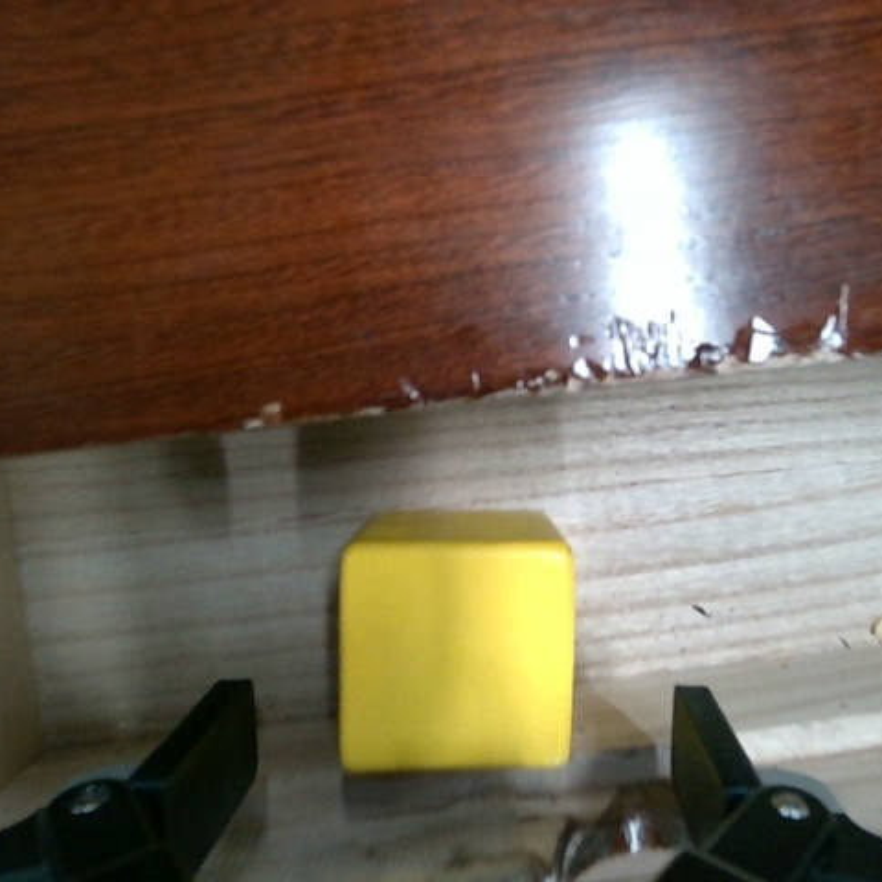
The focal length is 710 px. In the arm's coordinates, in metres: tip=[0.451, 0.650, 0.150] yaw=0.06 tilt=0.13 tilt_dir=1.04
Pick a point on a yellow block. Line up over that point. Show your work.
Yellow block: at (460, 640)
Going straight down, the gripper lands at: (470, 702)
Gap right in the picture ≈ -0.002 m
Gap up in the picture ≈ 0.019 m
Picture right, in the arm's axes = (cos(yaw), sin(yaw)) = (cos(0.06), sin(0.06)) = (0.998, 0.060)
Picture up, in the arm's axes = (-sin(yaw), cos(yaw)) = (-0.060, 0.998)
Move = gap right · picture right + gap up · picture up = -0.002 · (0.998, 0.060) + 0.019 · (-0.060, 0.998) = (-0.003, 0.019) m
Target = tip + move = (0.451, 0.650) + (-0.003, 0.019) = (0.448, 0.669) m
Distance to move = √((-0.003)² + 0.019²) = 0.019 m
Already lined up (within 0.02 m)? 0.019 < 0.02, so yes
